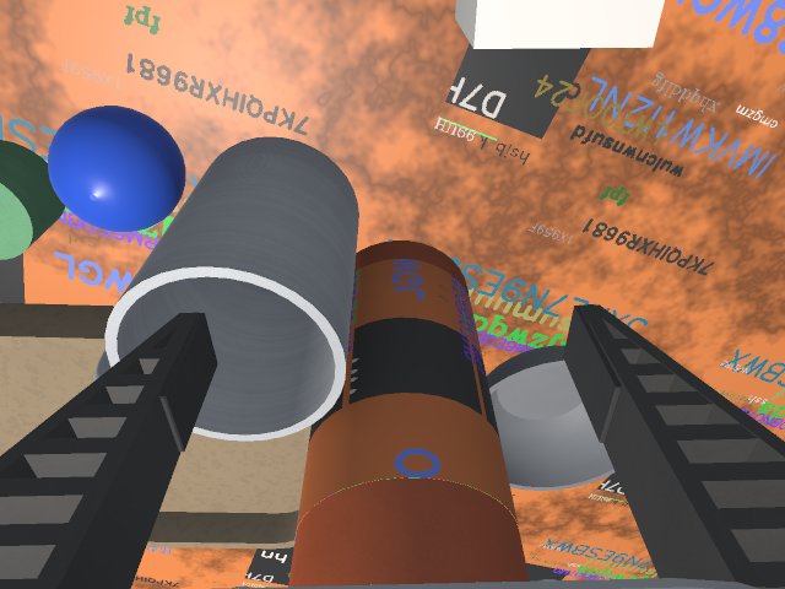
Query: distance left right from fingers to the bowl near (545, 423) (centimeters)? Leave out the unit. Count right as positive.
Result: +8.5
Query: fingers to the ball how far
(in centimeters) Leave out the unit.
Result: 10.6
Query: My fingers vs the mug: how far apart, left to right (centimeters)? Leave out the unit. Positive means right.
Result: -3.2
Query: How long is a straight line from the fingertips to the bottle (centimeters)? Leave out the unit.
Result: 3.2
